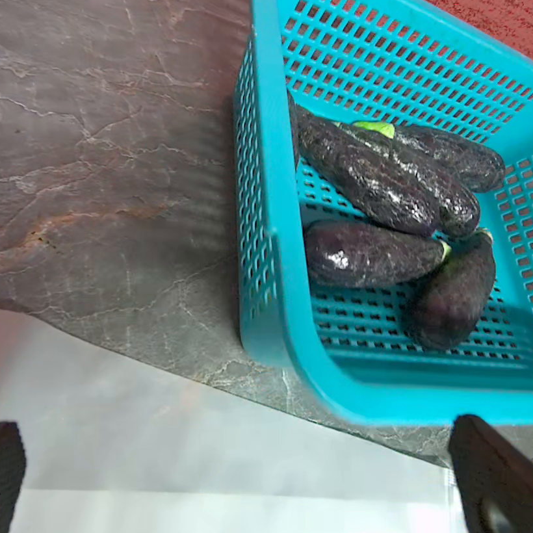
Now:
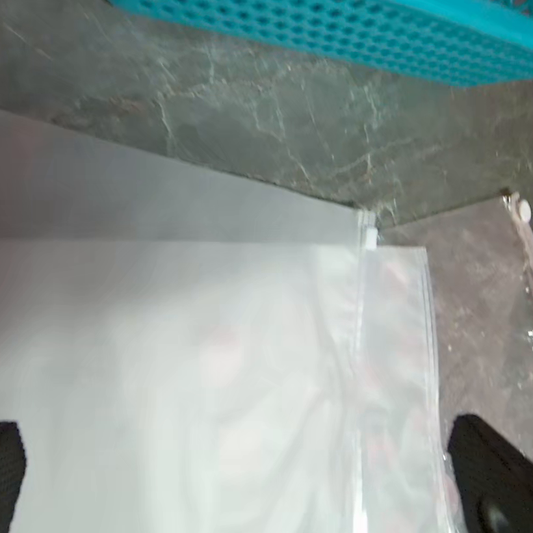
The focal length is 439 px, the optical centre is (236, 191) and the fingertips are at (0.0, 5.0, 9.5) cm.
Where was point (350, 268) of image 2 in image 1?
[441, 527]
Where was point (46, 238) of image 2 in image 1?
[201, 492]
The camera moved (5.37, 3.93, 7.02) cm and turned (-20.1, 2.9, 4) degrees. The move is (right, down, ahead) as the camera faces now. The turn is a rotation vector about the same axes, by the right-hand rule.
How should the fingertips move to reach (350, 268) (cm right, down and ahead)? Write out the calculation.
Match in image 1: (441, 527)
Lens distortion: small
Corrected for the turn = (441, 527) rotated by (20.1, -2.9, -4) degrees = (398, 313)
Disparity in x = 398 - 350 = 48 px
Pixels from centre = 398 - 236 = 162 px
Depth = (focal length · move right - pixels from centre · move ahead) / disparity = (439 · 5.37 - 162 · 7.02) / 48 = (2357.43 - 1137.24) / 48 = 1220.19 / 48 = 25.4 cm
Right of the camera ≈ 6.6 cm
Down from the camera ≈ 4.1 cm
Offset = (right, down, depth) - fingertips = (6.6, 4.1, 25.4) - (0.0, 5.0, 9.5) = (6.6, -0.9, 15.9) cm
Between the fingers? no
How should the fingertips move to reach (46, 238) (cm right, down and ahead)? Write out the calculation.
Match in image 1: (201, 492)
Lens distortion: small
Corrected for the turn = (201, 492) rotated by (20.1, -2.9, -4) degrees = (198, 306)
Disparity in x = 198 - 46 = 152 px
Pixels from centre = 198 - 236 = -38 px
Depth = (focal length · move right - pixels from centre · move ahead) / disparity = (439 · 5.37 - (-38) · 7.02) / 152 = (2357.43 - (-266.76)) / 152 = 2624.19 / 152 = 17.3 cm
Right of the camera ≈ -7.5 cm
Down from the camera ≈ 1.7 cm
Offset = (right, down, depth) - fingertips = (-7.5, 1.7, 17.3) - (0.0, 5.0, 9.5) = (-7.5, -3.3, 7.8) cm
Between the fingers? no
